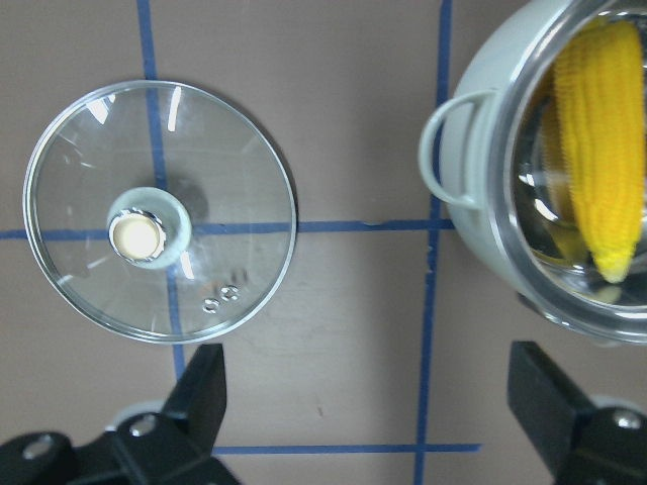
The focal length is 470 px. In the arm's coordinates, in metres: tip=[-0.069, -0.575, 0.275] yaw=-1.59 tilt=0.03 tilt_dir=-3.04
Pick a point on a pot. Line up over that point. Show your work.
Pot: pixel (492, 186)
Spot straight below the gripper: (350, 215)
Error right in the image: about 0.081 m
Error up in the image: about 0.040 m
Image right, in the arm's axes = (cos(yaw), sin(yaw)) = (cos(-1.59), sin(-1.59)) = (-0.019, -1.000)
Image up, in the arm's axes = (-sin(yaw), cos(yaw)) = (1.000, -0.019)
Move = error right * image right + error up * image up = 0.081 * (-0.019, -1.000) + 0.040 * (1.000, -0.019) = (0.038, -0.082) m
New position = tip + move = (-0.069, -0.575) + (0.038, -0.082) = (-0.031, -0.657) m
Distance to move = sqrt(0.038^2 + (-0.082)^2) = 0.090 m
Lined up before the move (within 0.02 m)? 0.090 >= 0.02, so no
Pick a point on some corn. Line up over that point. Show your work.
Corn: pixel (598, 68)
Spot straight below the gripper: (350, 215)
Error right in the image: about 0.155 m
Error up in the image: about 0.108 m
Image right, in the arm's axes = (cos(yaw), sin(yaw)) = (cos(-1.59), sin(-1.59)) = (-0.019, -1.000)
Image up, in the arm's axes = (-sin(yaw), cos(yaw)) = (1.000, -0.019)
Move = error right * image right + error up * image up = 0.155 * (-0.019, -1.000) + 0.108 * (1.000, -0.019) = (0.105, -0.157) m
New position = tip + move = (-0.069, -0.575) + (0.105, -0.157) = (0.036, -0.732) m
Distance to move = sqrt(0.105^2 + (-0.157)^2) = 0.189 m
Lined up before the move (within 0.02 m)? 0.189 >= 0.02, so no
